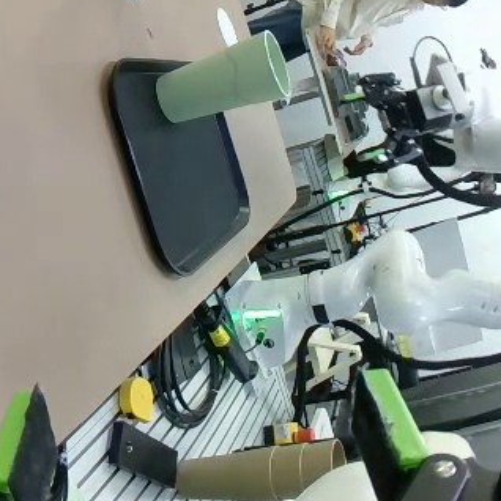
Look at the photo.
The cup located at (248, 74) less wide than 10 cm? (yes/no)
yes
